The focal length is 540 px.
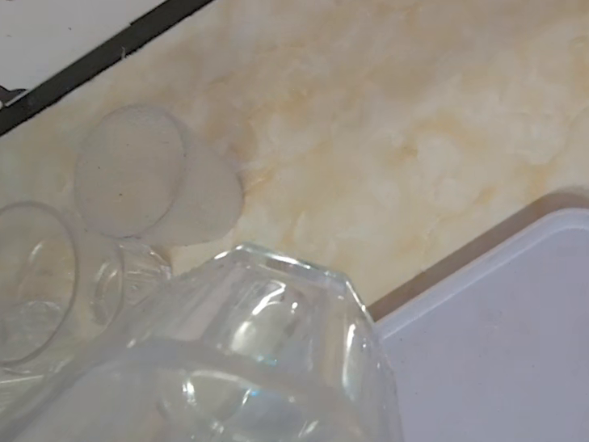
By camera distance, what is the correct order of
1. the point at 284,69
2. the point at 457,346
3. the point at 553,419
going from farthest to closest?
the point at 284,69 → the point at 457,346 → the point at 553,419

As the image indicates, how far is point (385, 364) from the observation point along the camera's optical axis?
0.32 metres

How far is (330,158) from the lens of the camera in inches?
14.32

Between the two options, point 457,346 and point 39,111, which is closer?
point 457,346

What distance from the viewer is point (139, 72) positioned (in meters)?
0.45

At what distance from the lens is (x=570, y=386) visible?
0.886 feet

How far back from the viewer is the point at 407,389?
0.31 m

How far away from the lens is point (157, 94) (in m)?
0.43

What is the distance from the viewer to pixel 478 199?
314mm

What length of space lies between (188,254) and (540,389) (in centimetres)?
24.4

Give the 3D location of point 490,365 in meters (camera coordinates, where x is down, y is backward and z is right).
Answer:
(0.077, -0.291, 0.111)

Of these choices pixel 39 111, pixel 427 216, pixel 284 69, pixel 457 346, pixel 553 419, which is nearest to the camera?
pixel 553 419

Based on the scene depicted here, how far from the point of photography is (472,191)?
31.7 cm

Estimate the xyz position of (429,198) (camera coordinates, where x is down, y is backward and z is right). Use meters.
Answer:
(-0.013, -0.328, 0.084)

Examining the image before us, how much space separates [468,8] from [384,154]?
105mm

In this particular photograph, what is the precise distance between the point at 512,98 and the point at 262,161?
6.73 inches

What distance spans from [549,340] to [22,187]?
15.87 inches

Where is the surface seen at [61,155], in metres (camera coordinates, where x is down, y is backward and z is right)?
(-0.046, -0.463, -0.169)

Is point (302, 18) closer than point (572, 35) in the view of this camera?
No

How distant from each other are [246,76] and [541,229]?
0.755 ft

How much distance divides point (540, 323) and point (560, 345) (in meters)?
0.01

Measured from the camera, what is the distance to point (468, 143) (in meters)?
0.32
